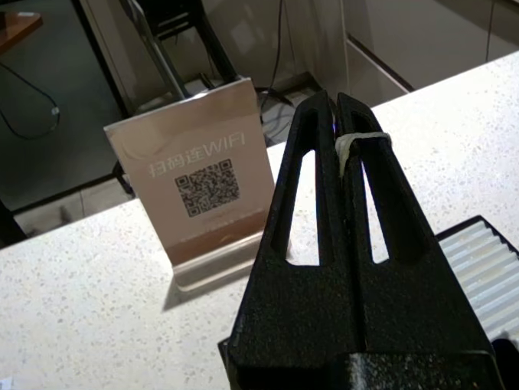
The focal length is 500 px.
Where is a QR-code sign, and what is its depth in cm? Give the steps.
Position in the image: (206, 186)
Opposite edges: (181, 198), (235, 178)
Size in the image = √((235 - 181)² + (198 - 178)²) = 58 px
True size ≈ 4.4 cm
Depth = focal length × true size / size in the image = 500 × 4.4 / 58 = 37.9 cm
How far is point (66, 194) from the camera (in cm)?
175.2
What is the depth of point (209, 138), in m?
0.361
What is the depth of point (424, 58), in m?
1.125
